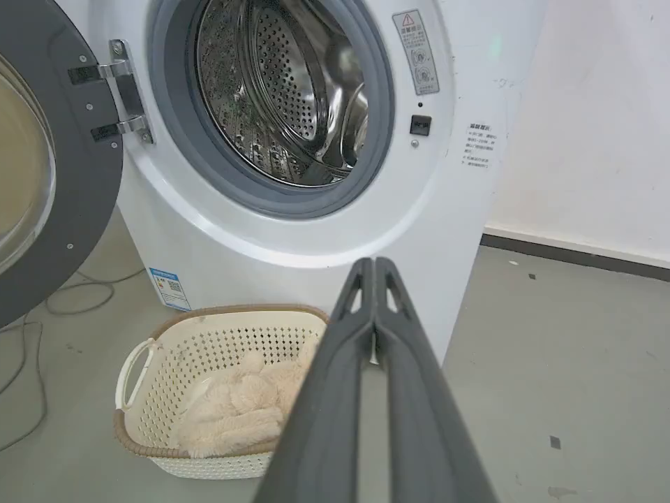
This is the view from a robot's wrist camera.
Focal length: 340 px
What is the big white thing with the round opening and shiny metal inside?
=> A front-loading washing machine
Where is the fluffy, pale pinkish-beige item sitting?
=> It is lying in the cream-coloured basket on the floor.
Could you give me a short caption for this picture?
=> A robot gripper reaches toward laundry day, with an open washer and a basket waiting on the floor.
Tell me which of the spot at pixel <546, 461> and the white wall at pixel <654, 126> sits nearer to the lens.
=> spot at pixel <546, 461>
